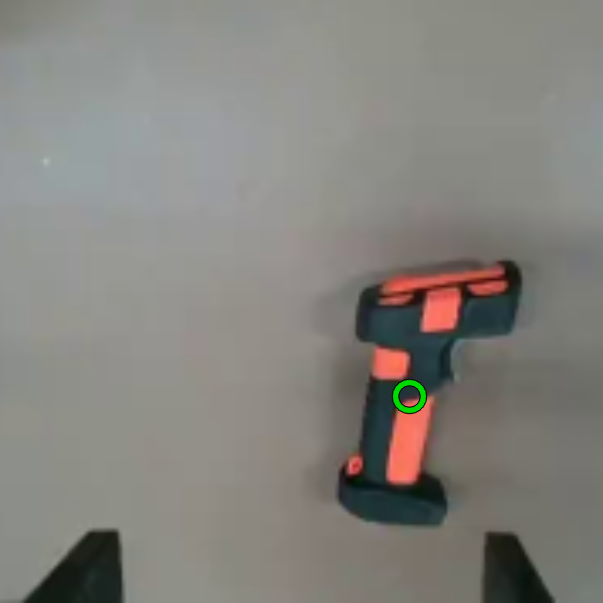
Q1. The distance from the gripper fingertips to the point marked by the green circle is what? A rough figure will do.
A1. 0.26 m

